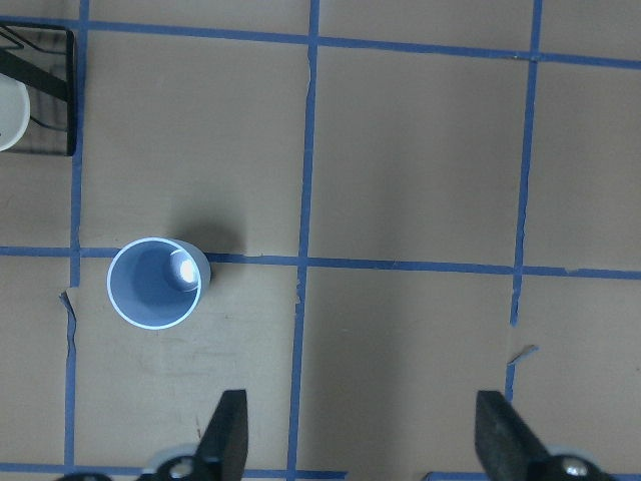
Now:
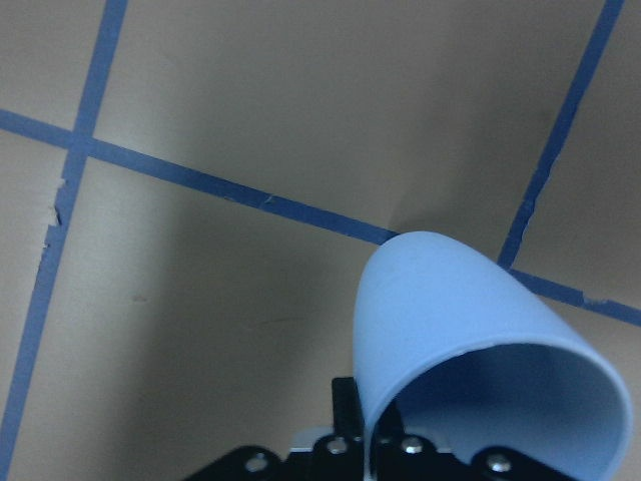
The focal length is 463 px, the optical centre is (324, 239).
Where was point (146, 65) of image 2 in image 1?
[326, 218]
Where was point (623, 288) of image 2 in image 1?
[583, 260]
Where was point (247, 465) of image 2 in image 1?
on the gripper
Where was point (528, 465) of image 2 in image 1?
on the gripper
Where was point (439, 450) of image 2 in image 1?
on the gripper
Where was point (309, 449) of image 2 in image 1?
on the gripper
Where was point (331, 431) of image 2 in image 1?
on the gripper
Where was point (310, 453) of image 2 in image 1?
on the gripper
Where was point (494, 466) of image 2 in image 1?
on the gripper
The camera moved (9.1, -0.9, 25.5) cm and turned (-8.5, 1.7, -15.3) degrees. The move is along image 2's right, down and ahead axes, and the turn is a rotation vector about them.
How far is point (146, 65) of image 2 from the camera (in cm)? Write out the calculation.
Match in image 1: (326, 218)
Lens distortion: small
Corrected for the turn = (326, 218) rotated by (8.5, -1.7, 15.3) degrees = (327, 148)
Disparity in x = 327 − 146 = 181 px
Pixels from centre = 327 − 324 = 3 px
Depth = (focal length × move right − pixels from centre × move ahead) / disparity = (463 × 9.1 − 3 × 25.5) / 181 = (4213.3 − 76.5) / 181 = 4136.8 / 181 = 22.9 cm
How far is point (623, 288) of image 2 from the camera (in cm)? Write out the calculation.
Match in image 1: (583, 260)
Lens distortion: small
Corrected for the turn = (583, 260) rotated by (8.5, -1.7, 15.3) degrees = (558, 257)
Disparity in x = 558 − 623 = -65 px
Pixels from centre = 558 − 324 = 234 px
Depth = (focal length × move right − pixels from centre × move ahead) / disparity = (463 × 9.1 − 234 × 25.5) / (-65) = (4213.3 − 5967) / (-65) = -1753.7 / (-65) = 27.0 cm
